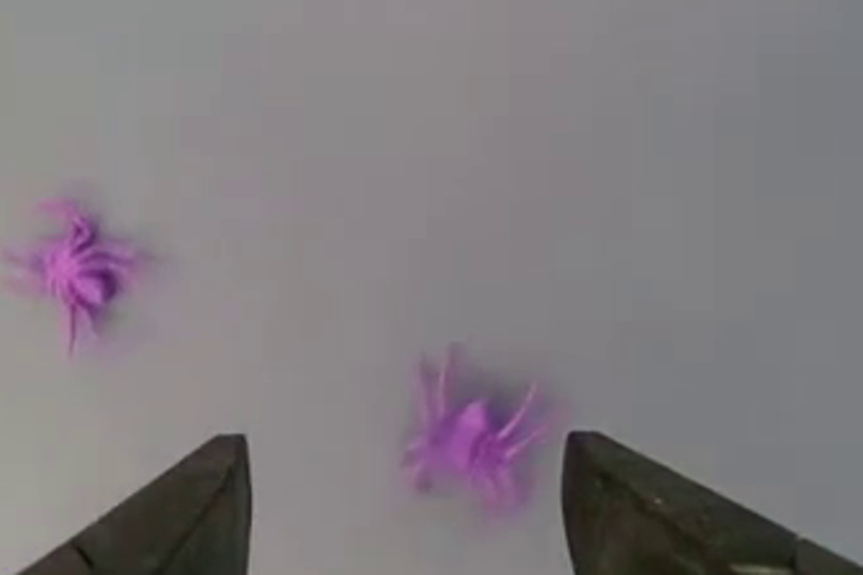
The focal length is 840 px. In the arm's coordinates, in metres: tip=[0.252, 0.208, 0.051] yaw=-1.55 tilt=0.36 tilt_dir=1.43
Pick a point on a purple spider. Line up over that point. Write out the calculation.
Purple spider: at (466, 447)
Spot straight below the gripper: (497, 353)
Error right in the picture ≈ -0.004 m
Error up in the picture ≈ -0.020 m
Picture right, in the arm's axes = (cos(yaw), sin(yaw)) = (cos(-1.55), sin(-1.55)) = (0.021, -1.000)
Picture up, in the arm's axes = (-sin(yaw), cos(yaw)) = (1.000, 0.021)
Move = error right · picture right + error up · picture up = -0.004 · (0.021, -1.000) + (-0.020) · (1.000, 0.021) = (-0.020, 0.004) m
Goal = tip + move = (0.252, 0.208) + (-0.020, 0.004) = (0.232, 0.212) m
Distance to move = √((-0.020)² + 0.004²) = 0.02040 m
Lined up already (within 0.02 m)? 0.02040 ≥ 0.02, so no
